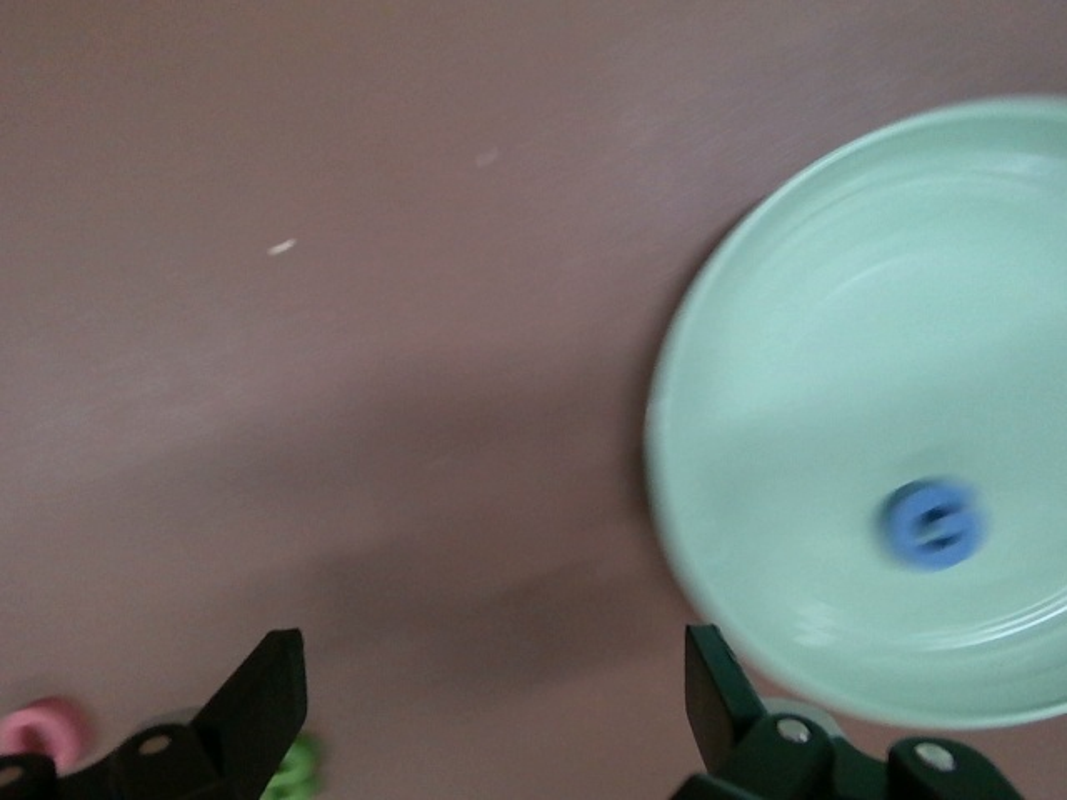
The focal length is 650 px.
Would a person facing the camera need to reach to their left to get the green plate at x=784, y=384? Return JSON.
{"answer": "yes"}
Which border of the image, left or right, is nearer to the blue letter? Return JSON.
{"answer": "right"}
